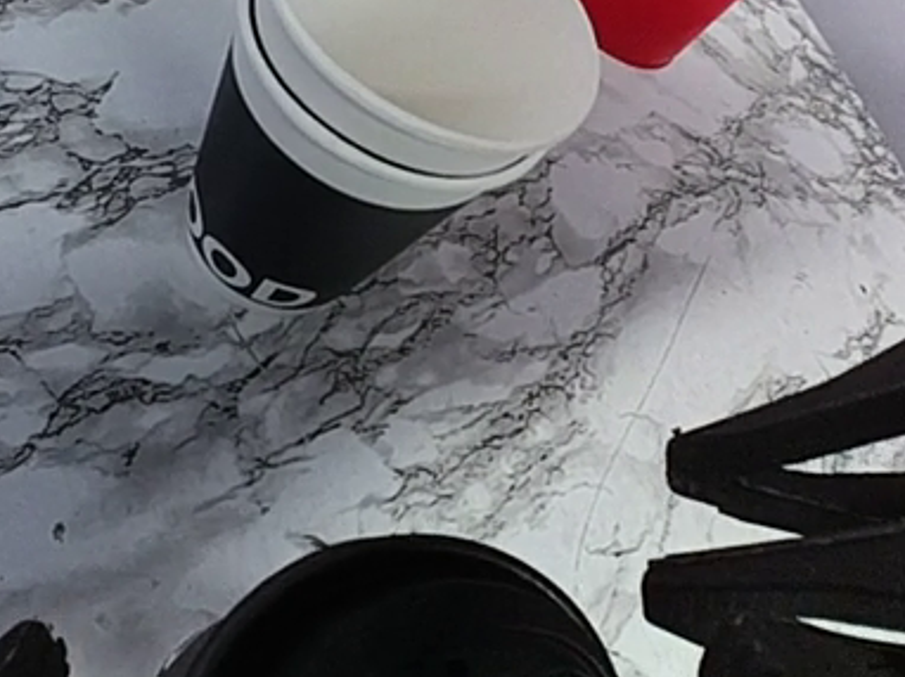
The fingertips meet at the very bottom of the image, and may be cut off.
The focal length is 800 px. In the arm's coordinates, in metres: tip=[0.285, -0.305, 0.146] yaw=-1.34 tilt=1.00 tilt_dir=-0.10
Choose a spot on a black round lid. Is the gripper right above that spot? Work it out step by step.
Black round lid: at (415, 671)
Where the gripper would land: (328, 668)
Offset right in the picture ≈ 0.015 m
Offset up in the picture ≈ -0.001 m
Picture right, in the arm's axes = (cos(yaw), sin(yaw)) = (cos(-1.34), sin(-1.34)) = (0.229, -0.973)
Picture up, in the arm's axes = (-sin(yaw), cos(yaw)) = (0.973, 0.229)
Move = offset right * picture right + offset up * picture up = 0.015 * (0.229, -0.973) + (-0.001) * (0.973, 0.229) = (0.002, -0.015) m
Target = tip + move = (0.285, -0.305) + (0.002, -0.015) = (0.287, -0.320) m
Length of the move = sqrt(0.002^2 + (-0.015)^2) = 0.015 m
Lined up (within 0.02 m)? 0.015 < 0.02, so yes
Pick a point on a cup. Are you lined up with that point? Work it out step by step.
Cup: at (411, 62)
Where the gripper would land: (328, 668)
Offset right in the picture ≈ 0.043 m
Offset up in the picture ≈ 0.167 m
Picture right, in the arm's axes = (cos(yaw), sin(yaw)) = (cos(-1.34), sin(-1.34)) = (0.229, -0.973)
Picture up, in the arm's axes = (-sin(yaw), cos(yaw)) = (0.973, 0.229)
Move = offset right * picture right + offset up * picture up = 0.043 * (0.229, -0.973) + 0.167 * (0.973, 0.229) = (0.172, -0.004) m
Target = tip + move = (0.285, -0.305) + (0.172, -0.004) = (0.457, -0.309) m
Length of the move = sqrt(0.172^2 + (-0.004)^2) = 0.172 m
Lined up (within 0.02 m)? 0.172 >= 0.02, so no
